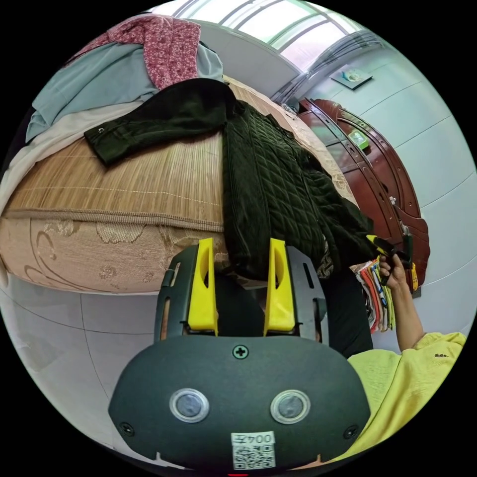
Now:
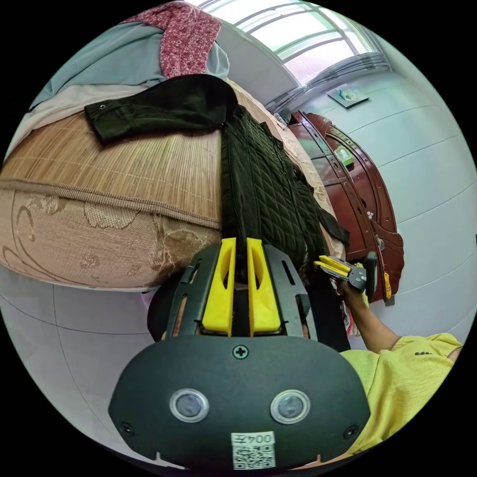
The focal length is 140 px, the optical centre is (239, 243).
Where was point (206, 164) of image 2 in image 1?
[210, 168]
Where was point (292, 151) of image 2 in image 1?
[305, 140]
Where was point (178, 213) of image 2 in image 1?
[182, 222]
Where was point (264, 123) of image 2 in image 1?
[269, 115]
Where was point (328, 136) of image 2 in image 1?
[340, 120]
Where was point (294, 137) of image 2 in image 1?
[306, 126]
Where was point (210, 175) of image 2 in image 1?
[215, 179]
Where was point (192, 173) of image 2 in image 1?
[195, 180]
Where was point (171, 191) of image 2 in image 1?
[175, 201]
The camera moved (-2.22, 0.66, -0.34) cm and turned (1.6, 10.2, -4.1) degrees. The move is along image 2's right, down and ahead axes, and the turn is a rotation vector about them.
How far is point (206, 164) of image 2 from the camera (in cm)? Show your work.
In image 1: (210, 168)
Lens distortion: too large to triangulate
Depth ≈ 20.0 cm
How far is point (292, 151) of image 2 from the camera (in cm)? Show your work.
In image 1: (305, 140)
Lens distortion: too large to triangulate
Depth ≈ 88.4 cm
